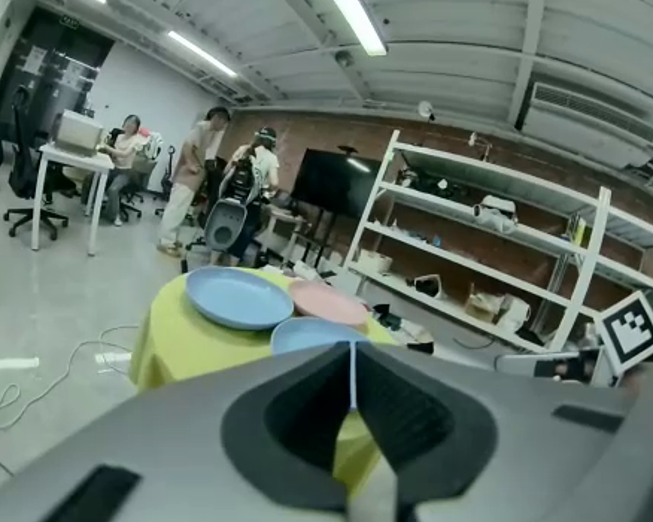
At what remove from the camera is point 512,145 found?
182.2 centimetres

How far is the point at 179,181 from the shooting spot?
6.471 feet

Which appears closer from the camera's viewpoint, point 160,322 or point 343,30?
point 160,322

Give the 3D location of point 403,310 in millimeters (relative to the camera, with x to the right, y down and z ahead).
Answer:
(861, 585, 2465)

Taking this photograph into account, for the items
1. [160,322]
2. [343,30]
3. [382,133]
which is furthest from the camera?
[382,133]

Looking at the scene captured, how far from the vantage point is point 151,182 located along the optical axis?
3.989 meters

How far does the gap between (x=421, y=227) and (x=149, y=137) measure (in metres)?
3.713

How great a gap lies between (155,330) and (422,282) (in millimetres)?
1941

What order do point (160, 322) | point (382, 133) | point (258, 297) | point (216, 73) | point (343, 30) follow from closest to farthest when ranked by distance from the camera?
point (160, 322) < point (258, 297) < point (343, 30) < point (382, 133) < point (216, 73)

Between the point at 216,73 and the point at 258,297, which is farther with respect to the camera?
the point at 216,73

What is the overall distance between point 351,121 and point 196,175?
7.387 ft

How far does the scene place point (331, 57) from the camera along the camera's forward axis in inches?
78.39

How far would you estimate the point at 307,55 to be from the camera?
2.285 meters

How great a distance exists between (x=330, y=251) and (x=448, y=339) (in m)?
1.806

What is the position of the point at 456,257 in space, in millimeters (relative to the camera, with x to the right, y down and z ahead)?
(1050, -10, 1642)

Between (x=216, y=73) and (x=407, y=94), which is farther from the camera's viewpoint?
(x=216, y=73)

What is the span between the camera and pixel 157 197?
409.5cm

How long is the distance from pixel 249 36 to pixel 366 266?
3.399m

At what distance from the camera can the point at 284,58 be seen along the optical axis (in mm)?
2511

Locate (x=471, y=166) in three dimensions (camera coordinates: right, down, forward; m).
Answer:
(1.253, -0.802, 1.593)

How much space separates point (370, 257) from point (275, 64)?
10.867ft

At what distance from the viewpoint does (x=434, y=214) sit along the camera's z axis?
90.37 inches

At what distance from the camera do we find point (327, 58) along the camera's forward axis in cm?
223.7
